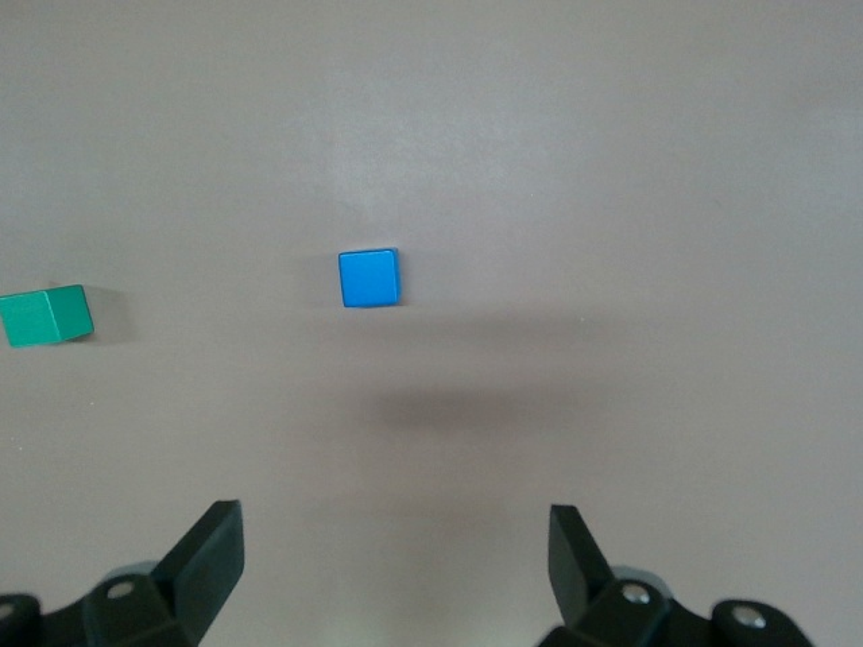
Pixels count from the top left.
For the blue cube, the width is 0.055 meters.
The image puts the blue cube at a depth of 0.473 meters.
